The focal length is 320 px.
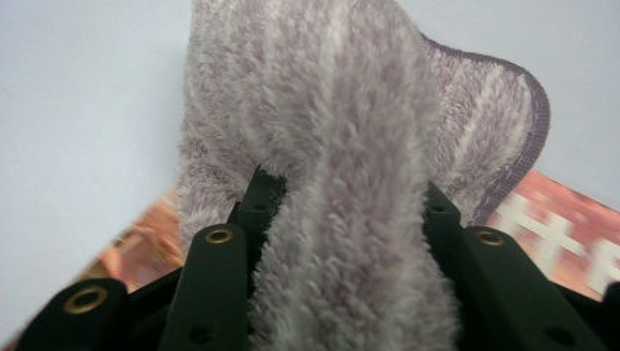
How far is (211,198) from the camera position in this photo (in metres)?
0.10

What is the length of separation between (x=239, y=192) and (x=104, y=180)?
0.07m

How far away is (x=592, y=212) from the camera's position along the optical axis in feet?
0.42

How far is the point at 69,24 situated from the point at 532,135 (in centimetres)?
22.4

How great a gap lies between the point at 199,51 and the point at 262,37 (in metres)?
0.03

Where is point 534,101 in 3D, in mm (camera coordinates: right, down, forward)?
(82, -27, 115)

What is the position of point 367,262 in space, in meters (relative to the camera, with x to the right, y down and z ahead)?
(0.011, 0.017, 0.061)

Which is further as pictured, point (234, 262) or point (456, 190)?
point (456, 190)

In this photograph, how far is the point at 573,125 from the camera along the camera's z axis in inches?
5.97

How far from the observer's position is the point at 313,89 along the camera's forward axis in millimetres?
76

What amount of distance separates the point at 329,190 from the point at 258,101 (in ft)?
0.11

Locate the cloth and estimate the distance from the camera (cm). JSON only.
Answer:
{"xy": [344, 146], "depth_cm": 7.0}

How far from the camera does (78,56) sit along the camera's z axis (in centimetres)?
15.8

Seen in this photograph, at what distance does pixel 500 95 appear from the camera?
11.5 centimetres

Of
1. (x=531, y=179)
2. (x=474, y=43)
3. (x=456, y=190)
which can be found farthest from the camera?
(x=474, y=43)

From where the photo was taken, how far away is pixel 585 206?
129 mm

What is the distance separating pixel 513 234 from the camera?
11.9 centimetres

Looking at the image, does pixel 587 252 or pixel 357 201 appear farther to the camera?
pixel 587 252
